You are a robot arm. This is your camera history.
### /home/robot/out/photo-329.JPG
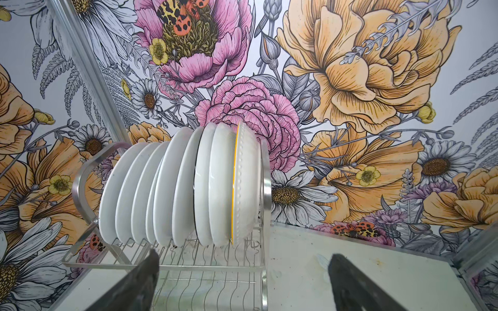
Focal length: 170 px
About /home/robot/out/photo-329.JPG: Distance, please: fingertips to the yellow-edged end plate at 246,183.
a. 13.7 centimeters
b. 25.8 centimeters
a
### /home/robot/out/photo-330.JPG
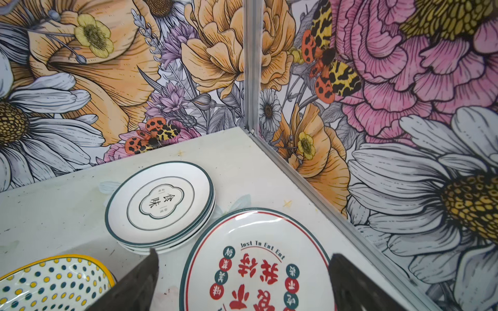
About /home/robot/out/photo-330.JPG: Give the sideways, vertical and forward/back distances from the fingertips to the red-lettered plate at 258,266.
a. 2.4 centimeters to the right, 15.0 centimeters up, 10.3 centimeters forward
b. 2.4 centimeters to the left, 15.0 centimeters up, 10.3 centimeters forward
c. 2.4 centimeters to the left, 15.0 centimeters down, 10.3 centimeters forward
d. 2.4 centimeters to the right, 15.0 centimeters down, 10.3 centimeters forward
d
